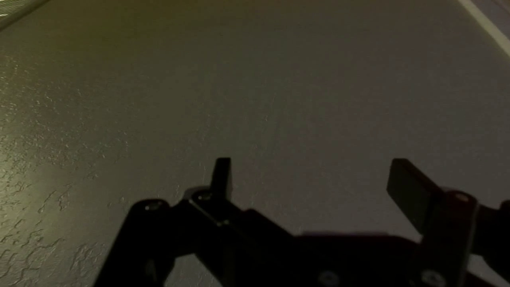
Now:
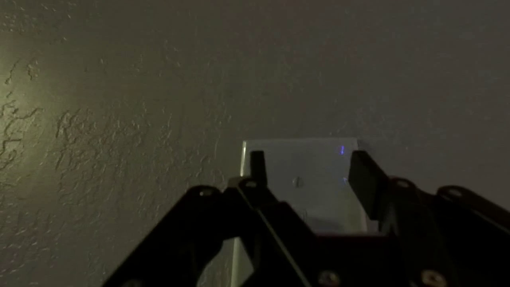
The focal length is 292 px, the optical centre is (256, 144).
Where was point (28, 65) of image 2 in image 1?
[60, 197]
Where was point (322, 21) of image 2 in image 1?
[303, 182]
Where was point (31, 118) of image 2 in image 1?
[52, 248]
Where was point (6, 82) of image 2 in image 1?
[39, 211]
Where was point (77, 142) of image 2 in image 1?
[88, 275]
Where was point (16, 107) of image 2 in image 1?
[41, 236]
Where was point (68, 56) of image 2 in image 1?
[95, 192]
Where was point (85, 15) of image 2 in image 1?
[116, 158]
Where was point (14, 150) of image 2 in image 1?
[30, 279]
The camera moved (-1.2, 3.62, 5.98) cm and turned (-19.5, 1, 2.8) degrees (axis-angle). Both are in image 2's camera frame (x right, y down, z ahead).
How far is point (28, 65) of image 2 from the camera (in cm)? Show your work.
Match in image 1: (60, 197)
Lens distortion: small
Without the rotation = (60, 197) rotated by (19.5, -1, -2.8) degrees = (55, 106)
Parallax in y = 106 − 65 = 41 px
Pixels from centre = 106 − 144 = -38 px
Depth = (focal length × move down − pixels from centre × move ahead) ÷ parallax = (292 × 3.62 − (-38) × 5.98) ÷ 41 = (1057.04 − (-227.24)) ÷ 41 = 1284.28 ÷ 41 = 31.3 cm
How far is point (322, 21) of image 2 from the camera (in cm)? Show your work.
Match in image 1: (303, 182)
Lens distortion: small
Without the rotation = (303, 182) rotated by (19.5, -1, -2.8) degrees = (298, 79)
Parallax in y = 79 − 21 = 58 px
Pixels from centre = 79 − 144 = -65 px
Depth = (focal length × move down − pixels from centre × move ahead) ÷ parallax = (292 × 3.62 − (-65) × 5.98) ÷ 58 = (1057.04 − (-388.7)) ÷ 58 = 1445.74 ÷ 58 = 24.9 cm
